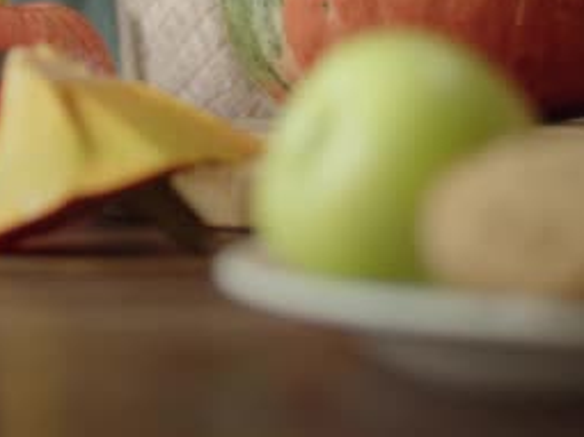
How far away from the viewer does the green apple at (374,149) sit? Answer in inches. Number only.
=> 26.7
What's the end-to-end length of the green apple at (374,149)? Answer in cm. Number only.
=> 8.2
